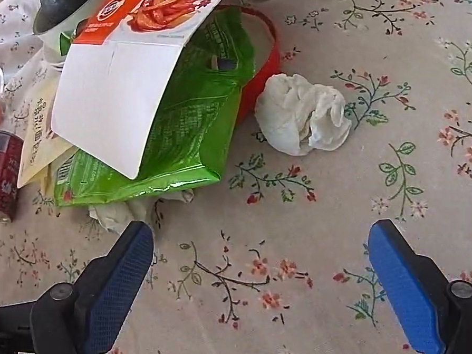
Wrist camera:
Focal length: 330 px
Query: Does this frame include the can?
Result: yes
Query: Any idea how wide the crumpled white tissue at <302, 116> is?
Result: 56 millimeters
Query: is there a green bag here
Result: yes
